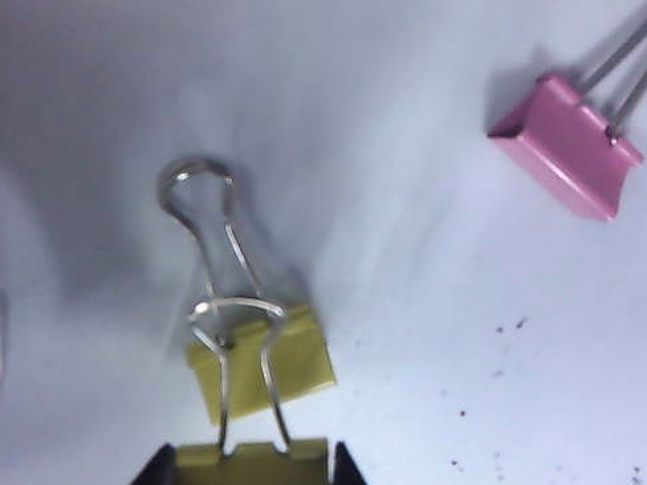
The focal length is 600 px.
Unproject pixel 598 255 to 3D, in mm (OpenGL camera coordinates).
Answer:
(58, -3, -128)

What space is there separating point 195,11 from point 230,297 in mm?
54

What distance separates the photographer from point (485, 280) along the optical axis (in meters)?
0.127

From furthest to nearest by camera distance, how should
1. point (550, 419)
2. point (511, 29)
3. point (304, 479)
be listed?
point (550, 419) > point (511, 29) > point (304, 479)

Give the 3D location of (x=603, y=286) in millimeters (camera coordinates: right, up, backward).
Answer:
(60, -9, -130)

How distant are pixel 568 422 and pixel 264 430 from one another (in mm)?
69

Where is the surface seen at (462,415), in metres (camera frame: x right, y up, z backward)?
(0.031, -0.039, -0.137)

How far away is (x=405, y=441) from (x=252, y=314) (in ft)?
0.157

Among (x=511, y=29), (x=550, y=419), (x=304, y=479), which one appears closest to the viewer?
(x=304, y=479)

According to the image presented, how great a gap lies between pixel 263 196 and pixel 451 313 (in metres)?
0.047

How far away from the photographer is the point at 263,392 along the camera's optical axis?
4.63 inches

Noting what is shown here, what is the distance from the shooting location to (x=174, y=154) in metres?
0.111

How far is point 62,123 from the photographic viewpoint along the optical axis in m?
0.107

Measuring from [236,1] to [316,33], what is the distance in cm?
1.5

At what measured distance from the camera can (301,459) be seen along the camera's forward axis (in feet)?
0.291

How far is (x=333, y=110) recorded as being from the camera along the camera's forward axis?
11.2 centimetres

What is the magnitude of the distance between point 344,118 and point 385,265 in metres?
0.031

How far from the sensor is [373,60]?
11.0 cm

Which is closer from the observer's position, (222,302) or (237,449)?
(237,449)

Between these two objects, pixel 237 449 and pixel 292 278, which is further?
pixel 292 278

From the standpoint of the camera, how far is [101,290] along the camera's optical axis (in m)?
0.118

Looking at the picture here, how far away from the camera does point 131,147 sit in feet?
0.361

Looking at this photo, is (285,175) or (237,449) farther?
(285,175)
